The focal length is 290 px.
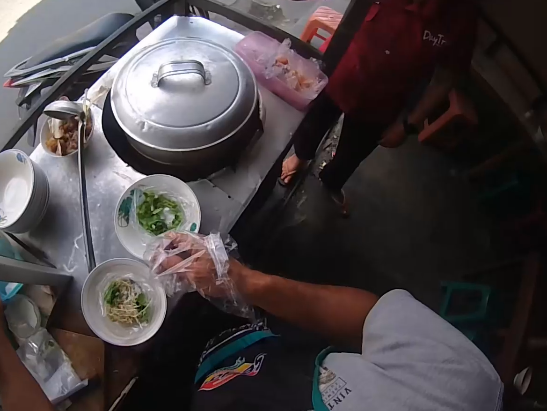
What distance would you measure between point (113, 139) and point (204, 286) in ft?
1.619

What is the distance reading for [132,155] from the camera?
62.1cm

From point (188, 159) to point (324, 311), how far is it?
0.454 metres

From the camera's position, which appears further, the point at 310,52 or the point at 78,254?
the point at 310,52

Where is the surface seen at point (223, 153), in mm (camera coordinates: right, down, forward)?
(-116, -123, 668)

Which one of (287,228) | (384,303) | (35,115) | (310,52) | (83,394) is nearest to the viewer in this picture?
(384,303)

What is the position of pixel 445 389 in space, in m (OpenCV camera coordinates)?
(0.145, 0.143, 0.164)

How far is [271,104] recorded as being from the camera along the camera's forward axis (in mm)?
740

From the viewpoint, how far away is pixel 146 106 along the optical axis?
54.4 cm

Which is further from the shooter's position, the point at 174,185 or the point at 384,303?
the point at 174,185

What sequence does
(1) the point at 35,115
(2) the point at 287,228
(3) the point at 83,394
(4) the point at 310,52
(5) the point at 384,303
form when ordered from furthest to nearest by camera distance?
(2) the point at 287,228 → (4) the point at 310,52 → (1) the point at 35,115 → (3) the point at 83,394 → (5) the point at 384,303

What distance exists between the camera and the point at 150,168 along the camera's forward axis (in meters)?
0.623

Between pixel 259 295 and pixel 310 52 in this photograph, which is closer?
pixel 259 295

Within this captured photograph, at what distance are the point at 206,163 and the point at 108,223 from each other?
27.0 centimetres

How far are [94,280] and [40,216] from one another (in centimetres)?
21.0

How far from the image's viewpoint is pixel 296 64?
732 millimetres

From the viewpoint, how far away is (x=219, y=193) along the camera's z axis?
647mm

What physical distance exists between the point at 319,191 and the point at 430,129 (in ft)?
3.654

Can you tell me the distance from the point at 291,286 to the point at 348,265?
1474 mm

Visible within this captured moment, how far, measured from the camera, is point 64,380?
0.399m

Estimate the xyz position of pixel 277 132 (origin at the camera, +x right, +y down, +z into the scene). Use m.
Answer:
(0.013, -0.185, 0.725)

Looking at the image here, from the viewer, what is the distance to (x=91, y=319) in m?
0.443

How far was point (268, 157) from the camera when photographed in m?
0.703
